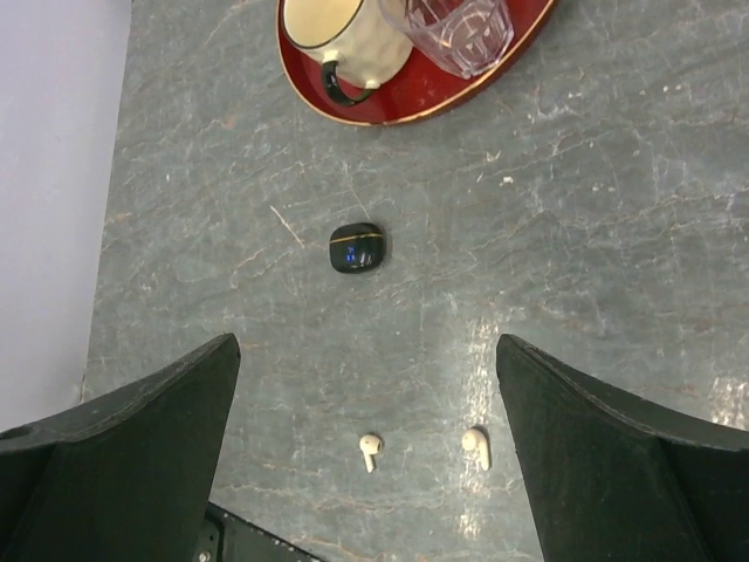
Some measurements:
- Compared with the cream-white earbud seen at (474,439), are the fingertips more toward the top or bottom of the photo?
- top
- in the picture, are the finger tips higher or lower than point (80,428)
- higher
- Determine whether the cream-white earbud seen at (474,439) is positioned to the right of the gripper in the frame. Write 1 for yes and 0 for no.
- 1
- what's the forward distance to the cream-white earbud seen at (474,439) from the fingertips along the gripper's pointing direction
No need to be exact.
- 5 centimetres
